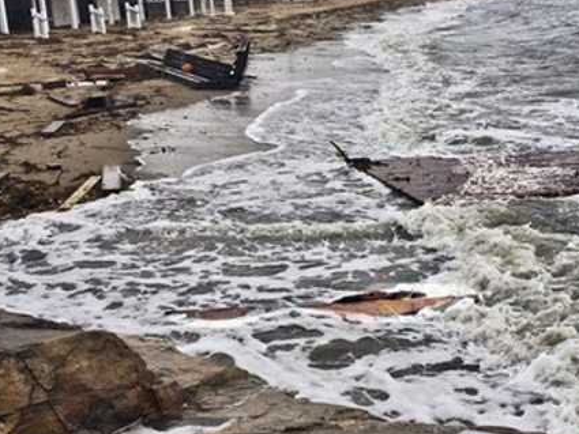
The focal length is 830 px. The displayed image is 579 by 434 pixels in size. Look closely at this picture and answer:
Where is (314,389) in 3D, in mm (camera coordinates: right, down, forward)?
(180, 1274, 6064)

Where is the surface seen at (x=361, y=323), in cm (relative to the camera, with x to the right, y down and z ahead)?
(64, 94, 727)

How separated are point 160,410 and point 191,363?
33.5 inches

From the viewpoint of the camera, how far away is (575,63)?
94.4ft

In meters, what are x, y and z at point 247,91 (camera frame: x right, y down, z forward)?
(-1.17, -3.55, 23.87)

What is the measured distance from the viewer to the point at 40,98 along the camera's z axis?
67.0 ft

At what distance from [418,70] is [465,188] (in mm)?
17636

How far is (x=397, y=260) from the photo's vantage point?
8995 millimetres

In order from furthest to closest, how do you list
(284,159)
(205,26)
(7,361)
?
(205,26), (284,159), (7,361)

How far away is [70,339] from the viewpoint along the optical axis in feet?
17.3

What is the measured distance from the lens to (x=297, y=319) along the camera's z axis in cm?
747

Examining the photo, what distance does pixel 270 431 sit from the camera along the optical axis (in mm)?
4867

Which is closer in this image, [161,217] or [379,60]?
[161,217]

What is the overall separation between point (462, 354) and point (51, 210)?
276 inches

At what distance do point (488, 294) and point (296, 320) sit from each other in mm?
1826

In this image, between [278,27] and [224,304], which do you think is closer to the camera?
[224,304]

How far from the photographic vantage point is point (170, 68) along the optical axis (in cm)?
2581

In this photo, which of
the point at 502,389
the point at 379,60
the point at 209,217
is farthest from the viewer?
the point at 379,60

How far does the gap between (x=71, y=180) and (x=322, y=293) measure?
6204 millimetres

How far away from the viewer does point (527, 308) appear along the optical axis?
23.5 feet

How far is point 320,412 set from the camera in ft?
17.3

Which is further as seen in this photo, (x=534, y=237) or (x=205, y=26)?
(x=205, y=26)

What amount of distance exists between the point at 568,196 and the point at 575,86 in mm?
13384
